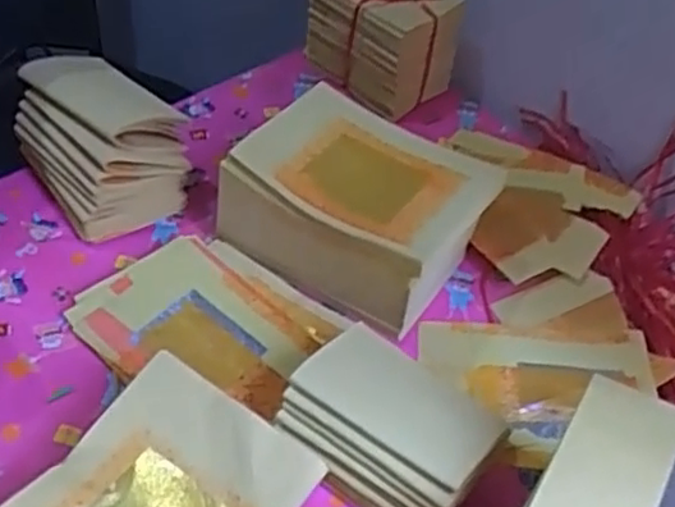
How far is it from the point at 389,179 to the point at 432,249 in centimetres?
10.8

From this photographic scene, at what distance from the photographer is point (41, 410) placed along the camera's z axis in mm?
719

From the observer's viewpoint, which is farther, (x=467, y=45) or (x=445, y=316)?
(x=467, y=45)

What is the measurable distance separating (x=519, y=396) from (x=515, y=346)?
58 mm

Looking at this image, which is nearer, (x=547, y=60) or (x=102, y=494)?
(x=102, y=494)

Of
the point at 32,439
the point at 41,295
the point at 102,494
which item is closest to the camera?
the point at 102,494

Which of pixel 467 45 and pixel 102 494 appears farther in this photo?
pixel 467 45

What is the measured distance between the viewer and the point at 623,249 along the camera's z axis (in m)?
0.924

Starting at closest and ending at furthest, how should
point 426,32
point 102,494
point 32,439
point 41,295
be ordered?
1. point 102,494
2. point 32,439
3. point 41,295
4. point 426,32

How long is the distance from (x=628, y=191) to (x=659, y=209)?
0.041 metres

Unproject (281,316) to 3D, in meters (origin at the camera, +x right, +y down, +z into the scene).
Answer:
(-0.055, 0.062, 0.814)

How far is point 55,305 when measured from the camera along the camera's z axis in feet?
2.647

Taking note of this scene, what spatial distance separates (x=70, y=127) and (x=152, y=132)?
8.8cm

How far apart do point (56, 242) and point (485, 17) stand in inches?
22.57

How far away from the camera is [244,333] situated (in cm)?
80.4

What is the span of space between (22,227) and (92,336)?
6.89 inches

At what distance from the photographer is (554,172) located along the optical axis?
3.241 feet

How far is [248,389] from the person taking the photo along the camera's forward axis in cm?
75.8

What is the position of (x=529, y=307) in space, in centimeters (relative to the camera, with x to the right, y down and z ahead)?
(20.2, 5.7, 87.4)

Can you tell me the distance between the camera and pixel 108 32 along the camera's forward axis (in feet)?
4.948

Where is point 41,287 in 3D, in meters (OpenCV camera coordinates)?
(-0.297, 0.034, 0.824)

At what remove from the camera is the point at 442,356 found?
0.824 meters

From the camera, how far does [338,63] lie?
1.076 m
